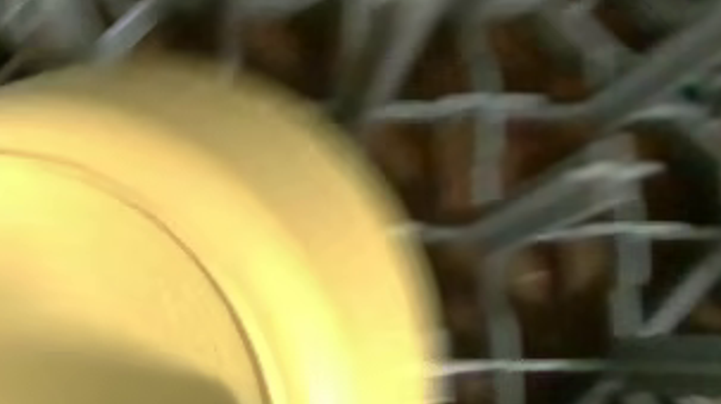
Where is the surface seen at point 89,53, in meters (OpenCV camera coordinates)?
(-0.080, -0.044, 0.218)

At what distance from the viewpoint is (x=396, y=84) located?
23.2 cm

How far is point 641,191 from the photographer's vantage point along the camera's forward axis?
0.244 metres

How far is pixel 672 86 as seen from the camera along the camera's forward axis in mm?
238

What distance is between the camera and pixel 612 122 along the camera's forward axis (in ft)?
0.803

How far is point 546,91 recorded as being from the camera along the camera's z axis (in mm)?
244

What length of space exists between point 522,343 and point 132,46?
0.141 metres

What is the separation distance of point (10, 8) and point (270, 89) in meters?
0.081

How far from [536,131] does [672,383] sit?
7.8cm

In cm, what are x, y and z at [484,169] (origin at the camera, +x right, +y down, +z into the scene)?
(3.5, -1.0, 23.4)

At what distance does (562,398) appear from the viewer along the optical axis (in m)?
0.227

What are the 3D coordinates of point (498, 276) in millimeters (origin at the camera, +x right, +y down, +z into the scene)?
(38, 21, 230)

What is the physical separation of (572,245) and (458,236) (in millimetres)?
34

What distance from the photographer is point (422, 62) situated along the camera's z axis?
24.0 centimetres

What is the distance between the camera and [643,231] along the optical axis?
241mm

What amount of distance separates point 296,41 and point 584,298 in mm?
112

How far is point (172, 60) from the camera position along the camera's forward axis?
225 millimetres
